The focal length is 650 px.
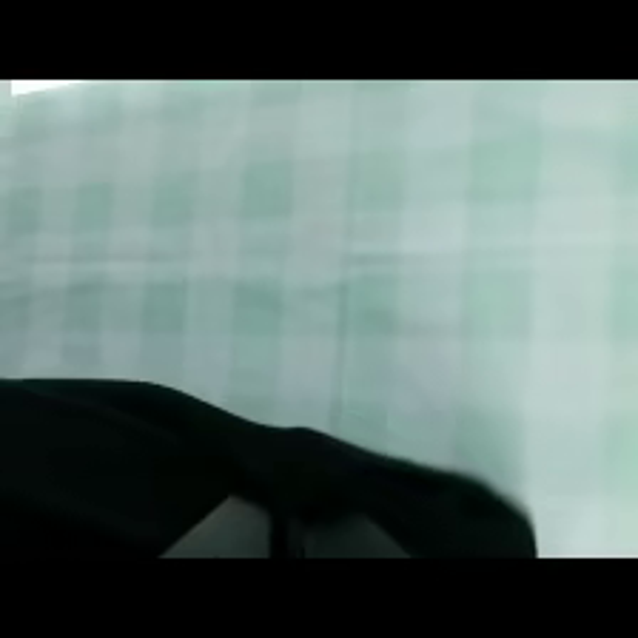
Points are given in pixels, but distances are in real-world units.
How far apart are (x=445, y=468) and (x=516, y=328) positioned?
3.64 inches

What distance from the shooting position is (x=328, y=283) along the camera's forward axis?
43.9 centimetres

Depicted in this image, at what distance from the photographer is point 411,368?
16.01 inches

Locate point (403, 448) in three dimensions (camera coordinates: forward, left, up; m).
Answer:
(0.403, -0.078, -0.058)

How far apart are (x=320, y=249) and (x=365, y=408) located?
0.372 ft

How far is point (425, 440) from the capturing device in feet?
1.30

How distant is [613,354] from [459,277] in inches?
3.76

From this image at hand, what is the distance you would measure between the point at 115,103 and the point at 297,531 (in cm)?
47.4

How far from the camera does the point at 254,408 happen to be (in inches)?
17.85

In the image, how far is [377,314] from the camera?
421 mm

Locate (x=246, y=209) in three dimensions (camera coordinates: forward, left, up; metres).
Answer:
(0.475, 0.022, 0.106)

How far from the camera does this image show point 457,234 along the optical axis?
0.40 meters

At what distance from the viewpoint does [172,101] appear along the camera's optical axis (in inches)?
20.35

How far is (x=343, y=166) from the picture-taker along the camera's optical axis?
0.44 metres

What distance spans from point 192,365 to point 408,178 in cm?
20.1

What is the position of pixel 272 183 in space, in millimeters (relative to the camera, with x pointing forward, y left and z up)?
(468, 4, 123)

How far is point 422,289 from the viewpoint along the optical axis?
0.41 metres

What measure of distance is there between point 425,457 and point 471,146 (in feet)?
0.64
